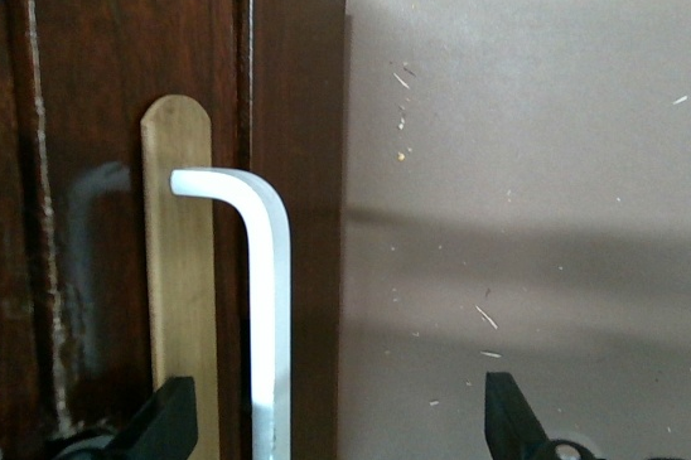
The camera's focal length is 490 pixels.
For the fingers to line up with the white handle at x=243, y=189, the hand should shift 1 inch to the left.
For the arm to point straight at the white handle at x=243, y=189, its up/down shift in the gripper's own frame is 3 inches up.
